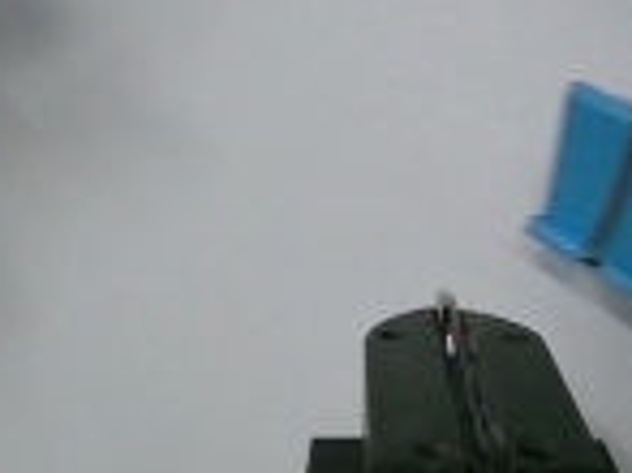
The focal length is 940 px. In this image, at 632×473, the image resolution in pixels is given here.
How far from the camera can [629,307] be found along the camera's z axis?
14.4 cm

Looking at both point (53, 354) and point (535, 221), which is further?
point (53, 354)

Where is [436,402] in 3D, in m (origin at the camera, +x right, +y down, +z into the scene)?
(0.012, 0.016, 0.089)

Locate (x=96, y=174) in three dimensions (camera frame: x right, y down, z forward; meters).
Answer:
(-0.053, -0.015, 0.233)

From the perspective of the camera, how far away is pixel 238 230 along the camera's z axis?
199 millimetres

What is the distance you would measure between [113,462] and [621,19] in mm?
130

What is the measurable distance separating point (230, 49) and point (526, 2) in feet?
0.24

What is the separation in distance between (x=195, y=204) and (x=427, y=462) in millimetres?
138

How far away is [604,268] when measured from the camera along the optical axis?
0.14m

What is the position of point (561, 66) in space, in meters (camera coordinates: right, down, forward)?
(0.044, -0.030, 0.170)

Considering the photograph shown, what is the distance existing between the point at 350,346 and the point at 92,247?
8.0cm

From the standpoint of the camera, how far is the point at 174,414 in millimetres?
188

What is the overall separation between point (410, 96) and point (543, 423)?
11.3 centimetres

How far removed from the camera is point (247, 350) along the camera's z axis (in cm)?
18.4

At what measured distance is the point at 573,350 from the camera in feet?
0.48

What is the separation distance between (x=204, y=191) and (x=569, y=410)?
0.444 ft

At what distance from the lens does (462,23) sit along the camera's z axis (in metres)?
0.19

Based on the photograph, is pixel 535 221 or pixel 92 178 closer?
pixel 535 221

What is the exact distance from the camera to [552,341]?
0.488 ft

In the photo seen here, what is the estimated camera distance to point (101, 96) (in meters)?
0.24
